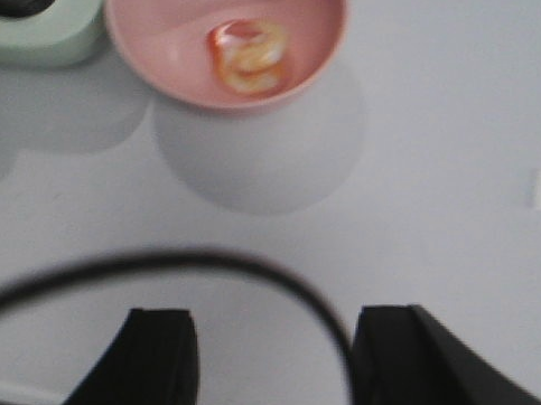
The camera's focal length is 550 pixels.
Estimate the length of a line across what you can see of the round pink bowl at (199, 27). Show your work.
True size ~ 12.9 cm
Edges: (108, 27), (344, 27)
Size in pixels = 344 - 108 = 236 px
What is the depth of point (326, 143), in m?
0.346
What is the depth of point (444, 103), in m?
0.352
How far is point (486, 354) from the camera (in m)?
0.309
